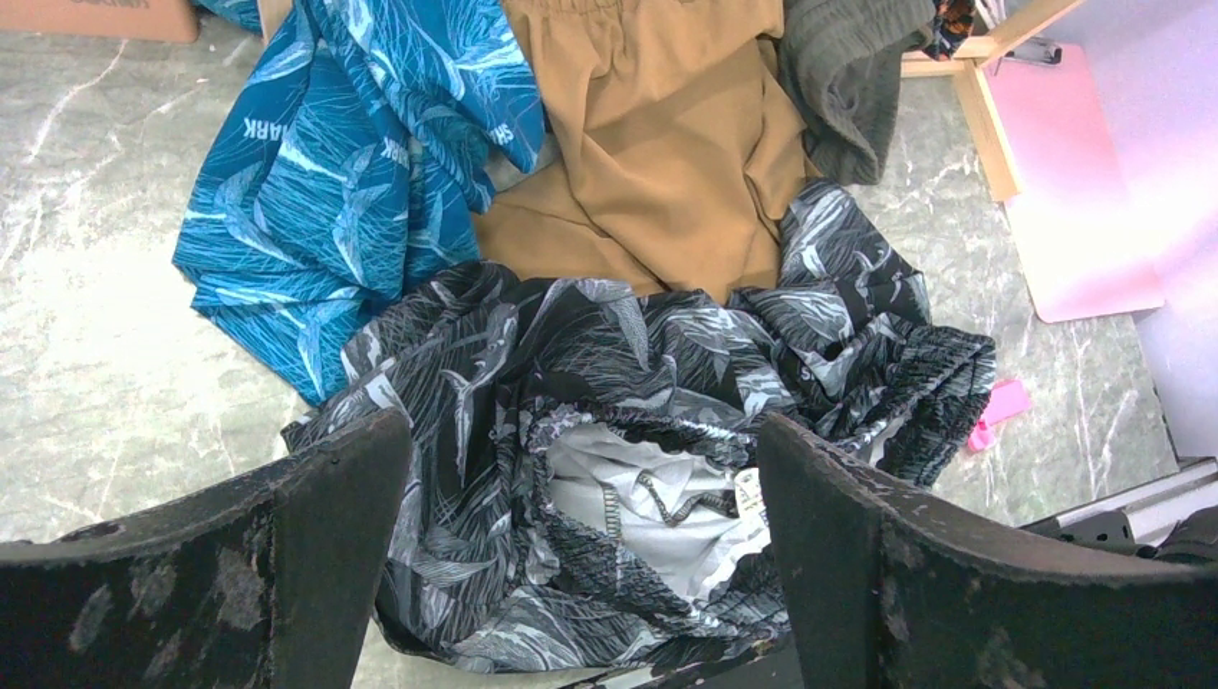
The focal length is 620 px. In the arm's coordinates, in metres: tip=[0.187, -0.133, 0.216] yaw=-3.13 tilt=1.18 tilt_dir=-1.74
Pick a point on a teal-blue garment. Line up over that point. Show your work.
Teal-blue garment: pixel (343, 183)
Going straight down, the gripper lands at: (461, 461)
Error right in the image ≈ -0.063 m
Error up in the image ≈ 0.128 m
Image right, in the arm's axes = (cos(yaw), sin(yaw)) = (cos(-3.13), sin(-3.13)) = (-1.000, -0.012)
Image up, in the arm's axes = (-sin(yaw), cos(yaw)) = (0.012, -1.000)
Move = error right × image right + error up × image up = -0.063 × (-1.000, -0.012) + 0.128 × (0.012, -1.000) = (0.065, -0.127) m
Goal = tip + move = (0.187, -0.133) + (0.065, -0.127) = (0.252, -0.260) m
Length of the move = √(0.065² + (-0.127)²) = 0.143 m
Lined up already (within 0.02 m)? 0.143 ≥ 0.02, so no
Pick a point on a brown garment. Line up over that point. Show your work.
Brown garment: pixel (652, 208)
Going straight down, the gripper lands at: (461, 461)
Error right in the image ≈ 0.112 m
Error up in the image ≈ 0.161 m
Image right, in the arm's axes = (cos(yaw), sin(yaw)) = (cos(-3.13), sin(-3.13)) = (-1.000, -0.012)
Image up, in the arm's axes = (-sin(yaw), cos(yaw)) = (0.012, -1.000)
Move = error right × image right + error up × image up = 0.112 × (-1.000, -0.012) + 0.161 × (0.012, -1.000) = (-0.110, -0.162) m
Goal = tip + move = (0.187, -0.133) + (-0.110, -0.162) = (0.077, -0.295) m
Length of the move = √((-0.110)² + (-0.162)²) = 0.196 m
Lined up already (within 0.02 m)? 0.196 ≥ 0.02, so no
